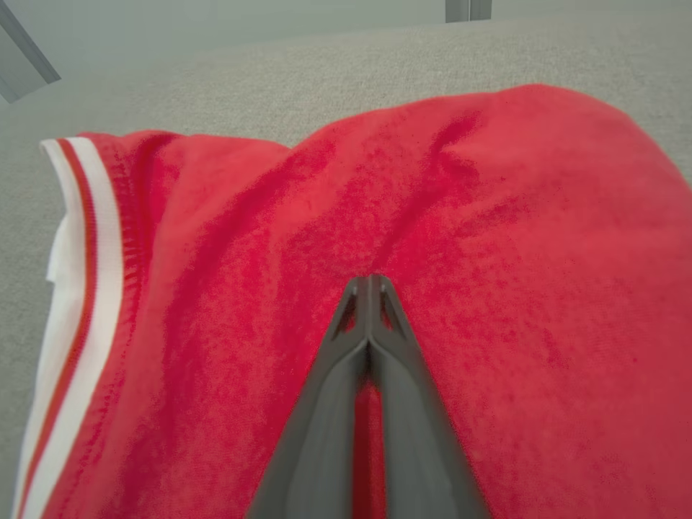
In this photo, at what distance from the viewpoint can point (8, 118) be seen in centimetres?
36.5

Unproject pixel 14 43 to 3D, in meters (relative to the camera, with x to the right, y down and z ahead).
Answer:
(-0.747, -0.486, 0.762)

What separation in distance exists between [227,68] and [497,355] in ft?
1.013

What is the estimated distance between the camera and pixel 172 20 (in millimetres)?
645

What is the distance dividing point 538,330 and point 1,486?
0.192 m

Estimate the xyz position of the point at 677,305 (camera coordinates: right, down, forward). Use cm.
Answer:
(8.8, 1.2, 8.9)

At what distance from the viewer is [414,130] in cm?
13.3

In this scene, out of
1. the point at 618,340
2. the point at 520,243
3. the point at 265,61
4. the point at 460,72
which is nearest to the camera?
the point at 618,340

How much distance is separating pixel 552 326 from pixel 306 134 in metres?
0.156

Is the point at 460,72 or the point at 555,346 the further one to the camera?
the point at 460,72

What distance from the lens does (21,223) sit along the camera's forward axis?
21.9 cm

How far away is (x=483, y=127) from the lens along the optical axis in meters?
0.139

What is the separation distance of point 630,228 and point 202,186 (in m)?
0.153

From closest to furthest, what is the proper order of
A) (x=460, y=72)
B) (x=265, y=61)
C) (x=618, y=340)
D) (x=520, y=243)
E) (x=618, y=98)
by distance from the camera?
1. (x=618, y=340)
2. (x=520, y=243)
3. (x=618, y=98)
4. (x=460, y=72)
5. (x=265, y=61)

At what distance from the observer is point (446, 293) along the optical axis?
11.0cm

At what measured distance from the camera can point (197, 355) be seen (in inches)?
4.18

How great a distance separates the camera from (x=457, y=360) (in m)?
0.096

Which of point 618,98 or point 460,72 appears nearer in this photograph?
point 618,98

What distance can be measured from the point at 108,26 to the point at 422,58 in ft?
2.546

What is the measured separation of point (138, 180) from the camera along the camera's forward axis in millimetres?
151

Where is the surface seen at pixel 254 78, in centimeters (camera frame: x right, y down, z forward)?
(-7.0, -13.8, 26.9)

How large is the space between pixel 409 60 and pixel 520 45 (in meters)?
0.071

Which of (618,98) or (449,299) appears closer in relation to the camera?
(449,299)
